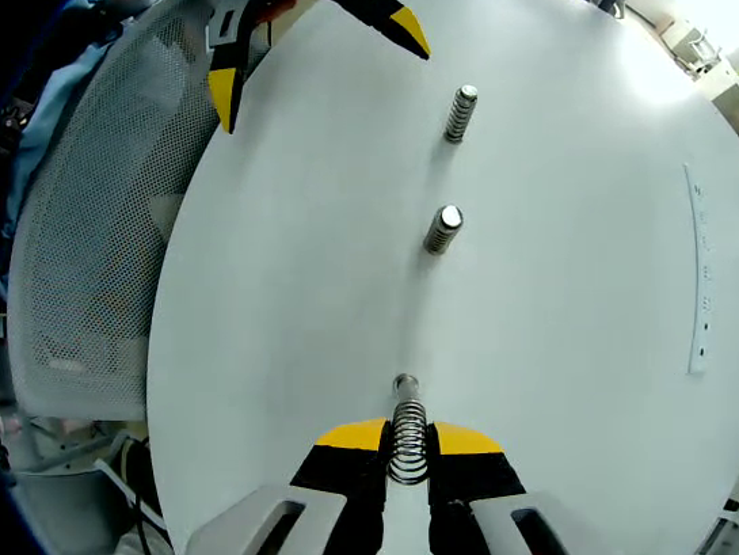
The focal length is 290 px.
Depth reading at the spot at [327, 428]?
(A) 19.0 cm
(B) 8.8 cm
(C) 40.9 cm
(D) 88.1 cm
A
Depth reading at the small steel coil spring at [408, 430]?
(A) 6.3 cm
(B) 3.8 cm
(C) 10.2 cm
C
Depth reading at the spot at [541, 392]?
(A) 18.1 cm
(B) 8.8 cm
A
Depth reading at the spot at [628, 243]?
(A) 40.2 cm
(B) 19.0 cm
B
